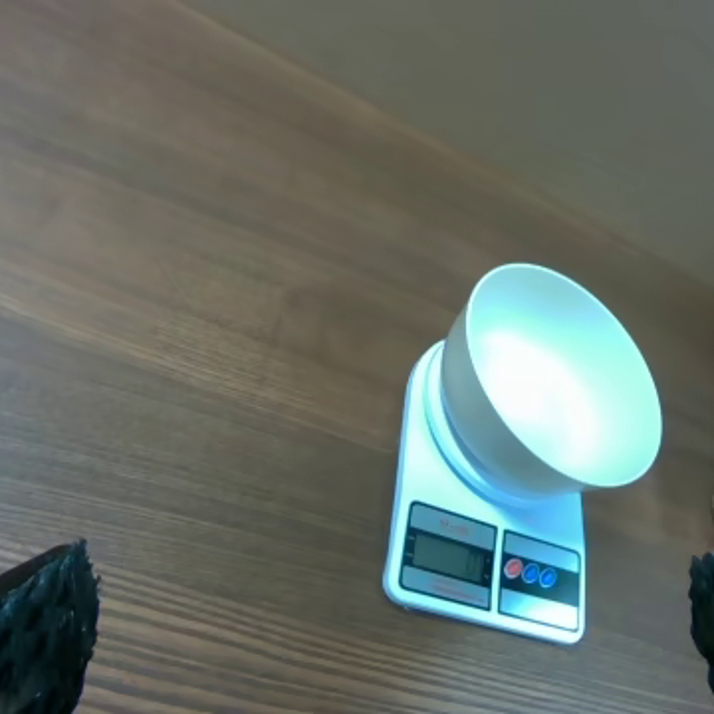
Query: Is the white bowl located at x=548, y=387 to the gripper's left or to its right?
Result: Right.
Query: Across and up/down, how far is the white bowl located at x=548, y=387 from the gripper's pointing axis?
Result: 10.7 cm to the right / 16.9 cm down.
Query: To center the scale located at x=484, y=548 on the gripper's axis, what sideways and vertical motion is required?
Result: 4.9 cm to the right / 22.7 cm down.
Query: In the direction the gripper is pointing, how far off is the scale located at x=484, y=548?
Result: 25.4 cm.
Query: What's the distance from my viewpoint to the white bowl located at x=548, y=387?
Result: 50.1 cm.
